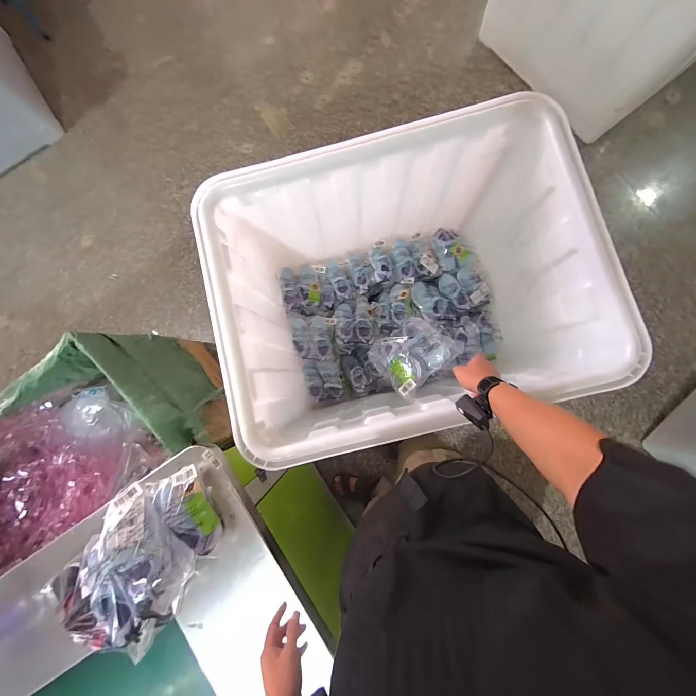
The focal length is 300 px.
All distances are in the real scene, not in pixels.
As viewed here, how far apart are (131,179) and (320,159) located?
1.398 m

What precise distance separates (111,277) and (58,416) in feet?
2.723

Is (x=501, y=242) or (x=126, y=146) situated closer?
(x=501, y=242)

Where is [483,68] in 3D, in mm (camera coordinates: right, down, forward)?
(661, -1360, 1448)

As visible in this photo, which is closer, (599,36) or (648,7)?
(648,7)

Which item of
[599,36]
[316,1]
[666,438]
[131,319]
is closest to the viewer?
[599,36]

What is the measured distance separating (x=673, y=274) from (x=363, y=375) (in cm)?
143.0

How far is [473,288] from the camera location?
1161 mm

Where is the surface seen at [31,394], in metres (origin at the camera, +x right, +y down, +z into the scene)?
(-0.870, 0.126, 0.816)

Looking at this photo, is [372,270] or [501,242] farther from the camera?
[372,270]

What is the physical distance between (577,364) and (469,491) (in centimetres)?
61.9

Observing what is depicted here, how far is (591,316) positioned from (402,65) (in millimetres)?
1593

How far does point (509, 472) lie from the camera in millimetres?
1305

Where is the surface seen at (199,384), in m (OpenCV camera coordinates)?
(-0.537, 0.131, 1.075)

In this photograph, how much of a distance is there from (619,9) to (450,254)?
0.928 metres

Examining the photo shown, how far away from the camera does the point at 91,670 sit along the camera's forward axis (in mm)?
751

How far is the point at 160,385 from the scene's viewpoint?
865 millimetres

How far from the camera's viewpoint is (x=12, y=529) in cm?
93.2

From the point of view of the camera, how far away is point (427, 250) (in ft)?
3.975

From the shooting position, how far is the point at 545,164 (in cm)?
76.0

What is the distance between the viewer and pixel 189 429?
2.693ft

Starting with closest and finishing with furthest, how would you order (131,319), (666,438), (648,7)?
(648,7) → (666,438) → (131,319)

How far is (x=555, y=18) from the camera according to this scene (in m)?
1.156
